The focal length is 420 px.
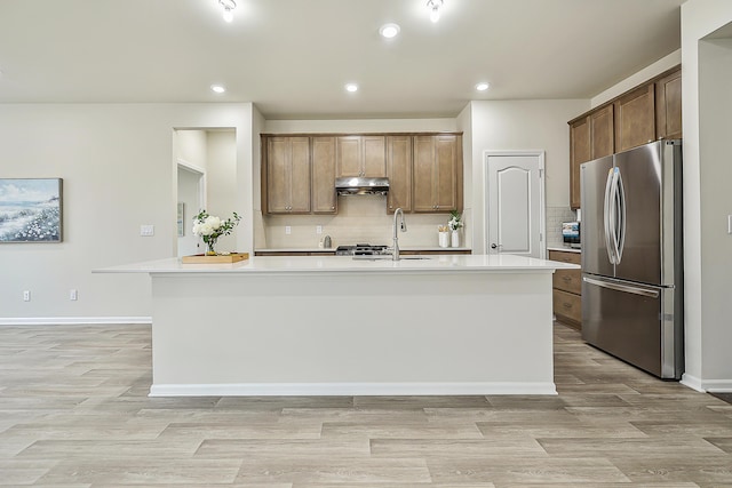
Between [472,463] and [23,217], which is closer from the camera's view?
[472,463]

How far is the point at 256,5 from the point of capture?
292 cm

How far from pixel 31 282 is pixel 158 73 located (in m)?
3.07

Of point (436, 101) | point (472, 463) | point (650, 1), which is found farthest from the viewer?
point (436, 101)

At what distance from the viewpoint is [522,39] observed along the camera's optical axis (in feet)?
11.4

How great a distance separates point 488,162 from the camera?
16.5ft

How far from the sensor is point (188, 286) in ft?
9.17

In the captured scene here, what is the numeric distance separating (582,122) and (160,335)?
4668 millimetres

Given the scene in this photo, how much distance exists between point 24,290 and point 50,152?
1690mm

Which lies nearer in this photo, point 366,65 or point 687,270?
point 687,270

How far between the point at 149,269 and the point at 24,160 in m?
3.86

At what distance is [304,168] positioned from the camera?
17.9 feet

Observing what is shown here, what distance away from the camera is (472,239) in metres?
5.11

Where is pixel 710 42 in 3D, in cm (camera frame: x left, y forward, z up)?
(-230, 281, 134)

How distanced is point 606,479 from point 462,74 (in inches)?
142

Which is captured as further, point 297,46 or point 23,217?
point 23,217

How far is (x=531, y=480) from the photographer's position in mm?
1799

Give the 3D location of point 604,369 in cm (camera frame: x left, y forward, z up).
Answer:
(-184, 326, -97)

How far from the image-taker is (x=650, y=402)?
2.61 metres

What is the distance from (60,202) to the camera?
502 cm

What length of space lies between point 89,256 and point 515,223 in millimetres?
5137

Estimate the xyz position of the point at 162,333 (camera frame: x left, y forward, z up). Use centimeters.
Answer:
(135, 279, -59)

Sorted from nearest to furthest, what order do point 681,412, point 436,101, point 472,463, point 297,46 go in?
point 472,463 < point 681,412 < point 297,46 < point 436,101
